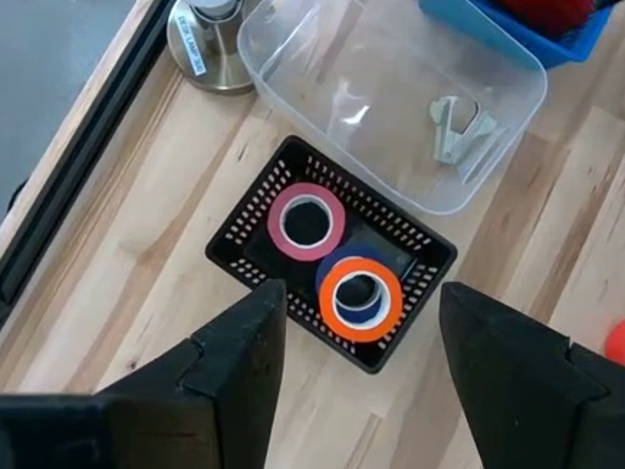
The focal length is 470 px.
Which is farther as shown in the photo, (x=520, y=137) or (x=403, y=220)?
(x=520, y=137)

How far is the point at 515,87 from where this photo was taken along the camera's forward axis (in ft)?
1.33

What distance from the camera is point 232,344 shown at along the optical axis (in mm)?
74

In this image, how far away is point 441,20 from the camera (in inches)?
16.20

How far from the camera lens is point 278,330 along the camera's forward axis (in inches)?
3.64

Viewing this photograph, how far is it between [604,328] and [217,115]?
0.38 m

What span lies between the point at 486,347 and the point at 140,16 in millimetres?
428

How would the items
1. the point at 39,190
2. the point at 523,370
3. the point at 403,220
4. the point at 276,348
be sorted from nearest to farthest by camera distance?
the point at 523,370
the point at 276,348
the point at 403,220
the point at 39,190

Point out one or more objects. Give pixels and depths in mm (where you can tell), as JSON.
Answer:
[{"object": "red-orange tape roll", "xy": [361, 294], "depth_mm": 358}, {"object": "clear plastic bin", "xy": [407, 84]}, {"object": "black mesh basket", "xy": [237, 226]}, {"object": "pink ring-shaped tape roll", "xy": [308, 219]}]

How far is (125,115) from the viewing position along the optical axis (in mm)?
407

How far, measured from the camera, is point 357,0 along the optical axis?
1.371 feet

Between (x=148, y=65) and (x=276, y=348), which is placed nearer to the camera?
(x=276, y=348)

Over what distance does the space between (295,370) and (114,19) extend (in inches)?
50.23

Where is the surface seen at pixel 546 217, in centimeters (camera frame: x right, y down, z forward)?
(20.3, -1.4, 39.7)

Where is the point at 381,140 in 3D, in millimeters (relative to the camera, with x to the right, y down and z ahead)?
(60, -82, 405)

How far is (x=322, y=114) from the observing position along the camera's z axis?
1.337ft

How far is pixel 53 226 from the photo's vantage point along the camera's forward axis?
15.48 inches

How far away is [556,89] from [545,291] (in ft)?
0.59
